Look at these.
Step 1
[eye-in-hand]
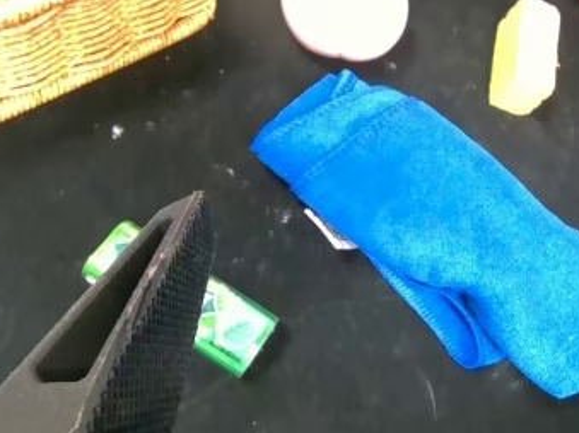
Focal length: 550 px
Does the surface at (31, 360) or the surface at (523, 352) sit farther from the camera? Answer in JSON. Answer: {"result": "surface at (523, 352)"}
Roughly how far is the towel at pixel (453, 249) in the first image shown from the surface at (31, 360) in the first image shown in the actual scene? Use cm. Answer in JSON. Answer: {"result_cm": 19.1}
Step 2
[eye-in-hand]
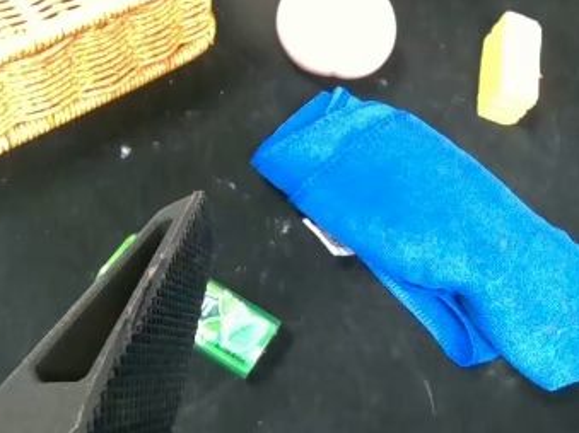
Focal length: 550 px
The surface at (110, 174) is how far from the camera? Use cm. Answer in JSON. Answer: {"result_cm": 29.8}
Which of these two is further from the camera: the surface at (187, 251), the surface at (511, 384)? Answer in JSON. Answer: {"result": "surface at (511, 384)"}
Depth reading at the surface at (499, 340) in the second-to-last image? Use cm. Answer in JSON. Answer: {"result_cm": 24.1}
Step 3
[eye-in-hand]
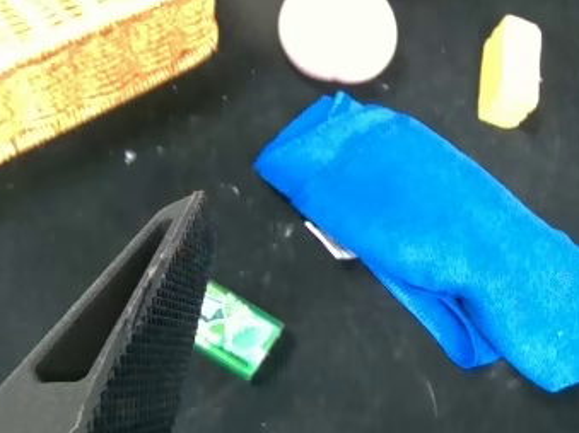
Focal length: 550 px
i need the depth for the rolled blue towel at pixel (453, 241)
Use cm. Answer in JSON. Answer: {"result_cm": 25.7}
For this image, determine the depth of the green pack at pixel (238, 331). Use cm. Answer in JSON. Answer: {"result_cm": 26.0}
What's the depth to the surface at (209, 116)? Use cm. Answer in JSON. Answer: {"result_cm": 32.3}
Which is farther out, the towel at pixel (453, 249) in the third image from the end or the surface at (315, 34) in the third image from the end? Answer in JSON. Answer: {"result": "surface at (315, 34) in the third image from the end"}
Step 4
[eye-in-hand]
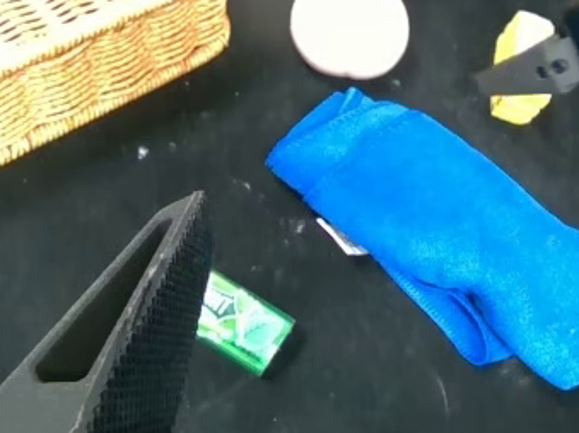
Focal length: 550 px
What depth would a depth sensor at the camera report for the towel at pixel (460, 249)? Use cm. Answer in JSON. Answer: {"result_cm": 25.3}
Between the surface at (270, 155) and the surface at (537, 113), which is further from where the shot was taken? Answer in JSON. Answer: {"result": "surface at (537, 113)"}
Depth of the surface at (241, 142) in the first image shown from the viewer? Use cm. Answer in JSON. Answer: {"result_cm": 29.5}
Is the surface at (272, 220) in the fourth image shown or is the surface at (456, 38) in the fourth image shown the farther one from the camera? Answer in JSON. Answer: {"result": "surface at (456, 38) in the fourth image shown"}
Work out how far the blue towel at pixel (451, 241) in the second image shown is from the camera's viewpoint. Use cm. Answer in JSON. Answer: {"result_cm": 25.4}
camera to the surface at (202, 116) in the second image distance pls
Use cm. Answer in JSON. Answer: {"result_cm": 31.8}
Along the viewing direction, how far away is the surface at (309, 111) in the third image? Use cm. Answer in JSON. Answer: {"result_cm": 30.7}
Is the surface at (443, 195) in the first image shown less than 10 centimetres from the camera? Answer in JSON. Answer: {"result": false}
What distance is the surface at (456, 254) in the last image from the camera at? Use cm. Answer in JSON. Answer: {"result_cm": 25.3}
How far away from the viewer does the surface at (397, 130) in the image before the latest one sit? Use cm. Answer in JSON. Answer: {"result_cm": 29.2}
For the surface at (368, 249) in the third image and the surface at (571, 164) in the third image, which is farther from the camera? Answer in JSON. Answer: {"result": "surface at (571, 164) in the third image"}
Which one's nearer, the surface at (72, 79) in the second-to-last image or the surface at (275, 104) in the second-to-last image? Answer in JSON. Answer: {"result": "surface at (72, 79) in the second-to-last image"}
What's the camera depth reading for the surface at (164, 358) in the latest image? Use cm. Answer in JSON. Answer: {"result_cm": 9.5}
